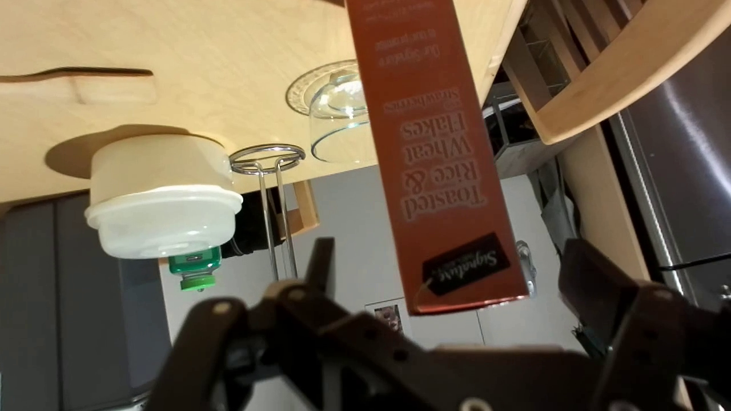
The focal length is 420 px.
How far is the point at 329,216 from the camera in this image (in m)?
2.337

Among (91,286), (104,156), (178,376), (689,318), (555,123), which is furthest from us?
(91,286)

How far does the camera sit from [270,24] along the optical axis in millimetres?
390

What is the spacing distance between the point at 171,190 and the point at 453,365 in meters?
0.520

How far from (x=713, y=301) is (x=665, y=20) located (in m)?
1.398

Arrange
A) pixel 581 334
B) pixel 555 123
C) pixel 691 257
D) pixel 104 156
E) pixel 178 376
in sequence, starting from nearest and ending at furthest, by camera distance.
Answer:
pixel 178 376 → pixel 104 156 → pixel 555 123 → pixel 691 257 → pixel 581 334

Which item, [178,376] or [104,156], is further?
[104,156]

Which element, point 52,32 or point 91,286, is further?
point 91,286

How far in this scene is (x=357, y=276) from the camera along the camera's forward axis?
2.263 metres

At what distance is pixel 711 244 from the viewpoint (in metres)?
1.406

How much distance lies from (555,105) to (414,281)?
529mm

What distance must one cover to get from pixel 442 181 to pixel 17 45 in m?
0.391

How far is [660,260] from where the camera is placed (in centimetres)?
144.5

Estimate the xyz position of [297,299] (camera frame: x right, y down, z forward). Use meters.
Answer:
(-0.019, 0.025, 0.112)

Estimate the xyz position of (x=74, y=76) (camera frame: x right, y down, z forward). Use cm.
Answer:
(-27.6, -12.2, 39.4)

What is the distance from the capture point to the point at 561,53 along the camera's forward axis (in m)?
0.560

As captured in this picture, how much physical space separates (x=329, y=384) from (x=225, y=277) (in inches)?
67.87

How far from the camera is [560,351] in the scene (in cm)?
9.6

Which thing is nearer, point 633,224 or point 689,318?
point 689,318

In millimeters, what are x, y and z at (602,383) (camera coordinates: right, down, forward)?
(42, 32, 75)

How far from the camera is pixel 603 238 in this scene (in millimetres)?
1701

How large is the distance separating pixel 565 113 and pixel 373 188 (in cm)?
176.8

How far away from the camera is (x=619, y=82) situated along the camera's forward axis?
476 millimetres
